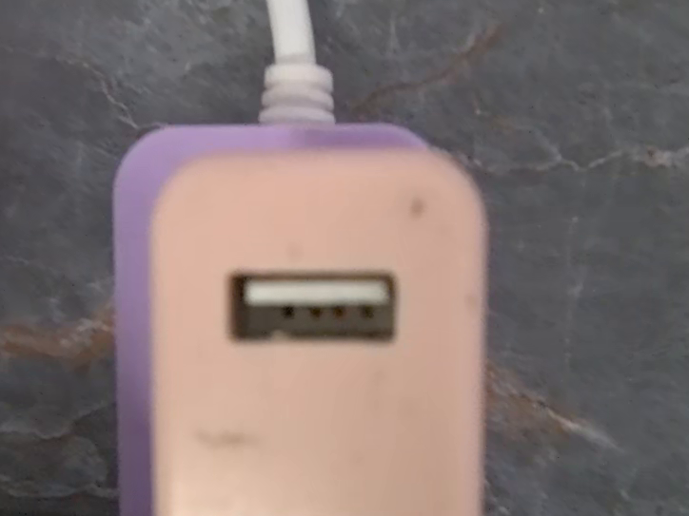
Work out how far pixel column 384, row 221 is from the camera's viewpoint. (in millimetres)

47

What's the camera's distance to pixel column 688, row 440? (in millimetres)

118

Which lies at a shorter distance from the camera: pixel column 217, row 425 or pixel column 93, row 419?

pixel column 217, row 425

